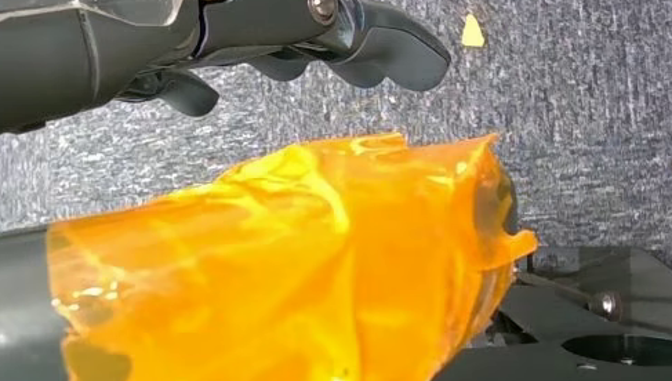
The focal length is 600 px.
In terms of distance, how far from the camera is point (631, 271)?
0.439m

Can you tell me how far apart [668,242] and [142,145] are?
0.525 metres

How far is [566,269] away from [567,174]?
7.2 centimetres

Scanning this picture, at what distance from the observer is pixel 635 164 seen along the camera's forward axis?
1.470ft

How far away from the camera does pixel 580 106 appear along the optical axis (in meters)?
0.466

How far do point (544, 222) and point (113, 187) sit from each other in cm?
48.9

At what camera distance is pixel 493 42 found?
494 millimetres

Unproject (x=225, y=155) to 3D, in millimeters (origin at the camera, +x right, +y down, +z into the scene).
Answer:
(-117, -37, 619)

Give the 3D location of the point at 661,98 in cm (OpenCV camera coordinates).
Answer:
(22.7, -6.4, 44.3)

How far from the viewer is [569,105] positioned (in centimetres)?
46.9

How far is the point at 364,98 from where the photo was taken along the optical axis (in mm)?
543

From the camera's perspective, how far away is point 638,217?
17.60 inches

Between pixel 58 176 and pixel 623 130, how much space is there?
649 millimetres

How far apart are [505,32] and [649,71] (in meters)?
0.106

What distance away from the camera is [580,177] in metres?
0.466

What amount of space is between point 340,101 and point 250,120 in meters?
0.103

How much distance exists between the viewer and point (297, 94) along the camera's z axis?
0.577 metres

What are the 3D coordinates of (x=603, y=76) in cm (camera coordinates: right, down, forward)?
(19.4, -8.3, 46.0)
